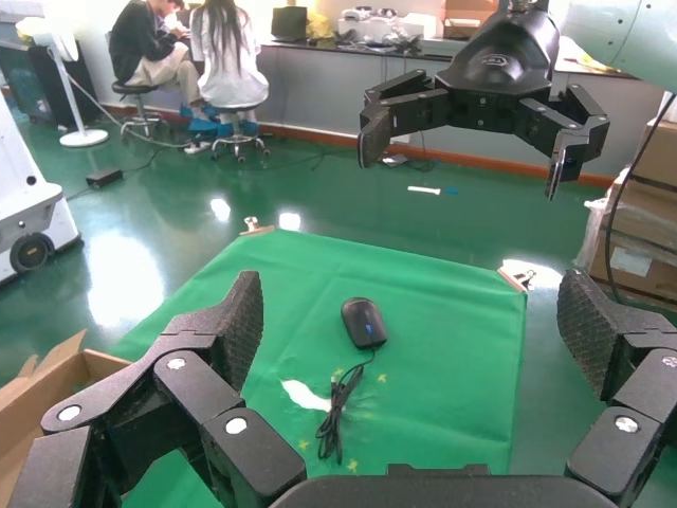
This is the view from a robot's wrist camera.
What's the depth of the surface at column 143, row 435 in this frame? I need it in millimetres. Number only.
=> 104
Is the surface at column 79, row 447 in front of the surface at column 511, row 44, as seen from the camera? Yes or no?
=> Yes.
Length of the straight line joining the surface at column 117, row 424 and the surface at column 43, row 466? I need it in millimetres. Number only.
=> 16
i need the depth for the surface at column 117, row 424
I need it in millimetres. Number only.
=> 99
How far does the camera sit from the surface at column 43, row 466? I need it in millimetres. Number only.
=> 84
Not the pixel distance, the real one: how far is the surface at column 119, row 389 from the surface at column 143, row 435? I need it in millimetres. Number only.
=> 11
